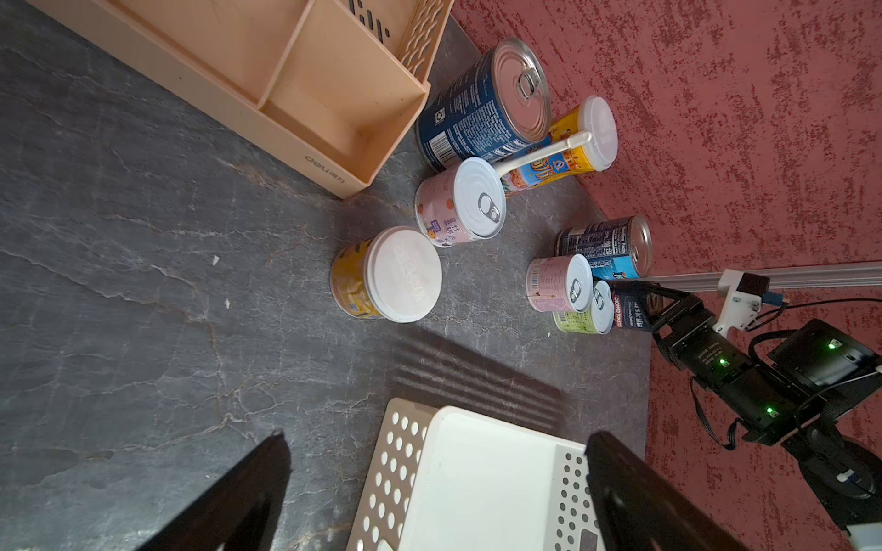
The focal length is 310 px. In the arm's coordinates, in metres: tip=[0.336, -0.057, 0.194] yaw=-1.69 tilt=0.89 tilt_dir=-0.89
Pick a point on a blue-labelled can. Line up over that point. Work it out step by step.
Blue-labelled can: at (488, 115)
Spot straight below the gripper: (278, 369)
Error right in the picture: about 0.132 m
Error up in the picture: about 0.200 m
Picture right, in the arm's axes = (cos(yaw), sin(yaw)) = (cos(-1.69), sin(-1.69)) = (-0.119, -0.993)
Picture up, in the arm's axes = (-sin(yaw), cos(yaw)) = (0.993, -0.119)
Move = error right * picture right + error up * picture up = 0.132 * (-0.119, -0.993) + 0.200 * (0.993, -0.119) = (0.183, -0.155) m
Goal = tip + move = (0.336, -0.057) + (0.183, -0.155) = (0.519, -0.212) m
Length of the move = sqrt(0.183^2 + (-0.155)^2) = 0.240 m
Lined up to begin with (within 0.02 m)? 0.240 >= 0.02, so no
